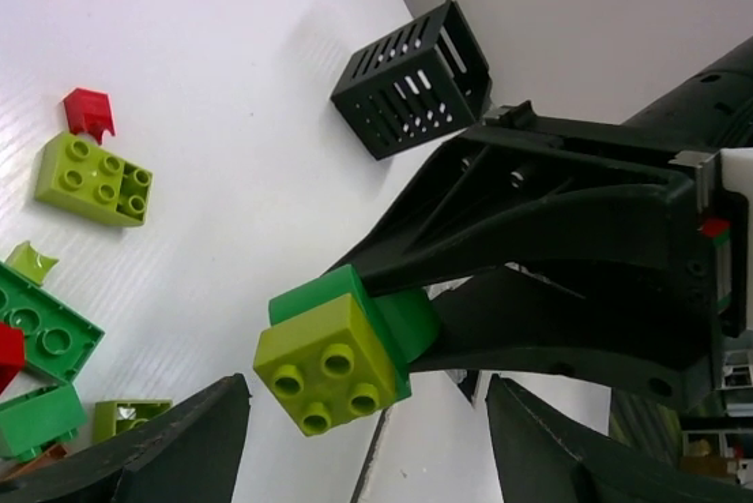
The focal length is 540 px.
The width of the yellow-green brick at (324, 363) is 3.6 centimeters.
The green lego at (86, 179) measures 3.5 centimeters across.
